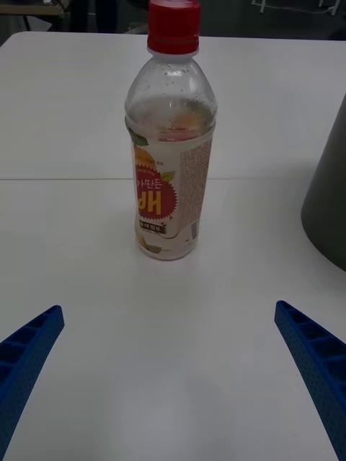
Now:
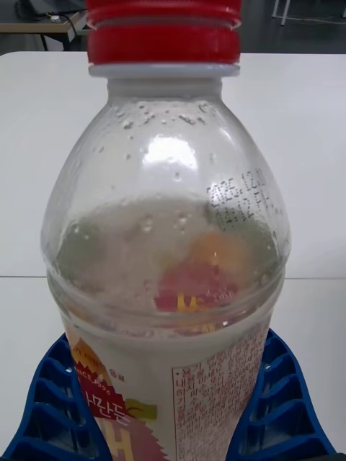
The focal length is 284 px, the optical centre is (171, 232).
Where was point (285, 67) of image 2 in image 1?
[252, 49]
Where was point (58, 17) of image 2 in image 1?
[50, 1]
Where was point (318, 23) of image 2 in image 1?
[295, 12]
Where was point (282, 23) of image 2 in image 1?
[260, 11]
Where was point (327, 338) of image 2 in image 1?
[261, 207]
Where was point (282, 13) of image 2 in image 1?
[261, 1]
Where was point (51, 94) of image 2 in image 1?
[62, 66]
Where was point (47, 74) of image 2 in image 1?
[55, 51]
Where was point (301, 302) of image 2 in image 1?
[247, 191]
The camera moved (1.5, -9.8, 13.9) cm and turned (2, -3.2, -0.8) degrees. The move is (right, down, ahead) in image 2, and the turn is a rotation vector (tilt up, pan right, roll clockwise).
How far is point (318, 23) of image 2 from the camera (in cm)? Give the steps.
In image 1: (295, 12)
Lens distortion: small
Without the rotation = (295, 12) rotated by (-2, 3.2, 0.8) degrees = (314, 24)
Disparity in x = 314 - 318 = -4 px, too small to triangulate
Estimated depth ~ 306.3 cm
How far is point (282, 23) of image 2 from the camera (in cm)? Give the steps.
In image 1: (260, 11)
Lens distortion: small
Without the rotation = (260, 11) rotated by (-2, 3.2, 0.8) degrees = (278, 24)
Disparity in x = 278 - 282 = -4 px, too small to triangulate
Estimated depth ~ 307.0 cm
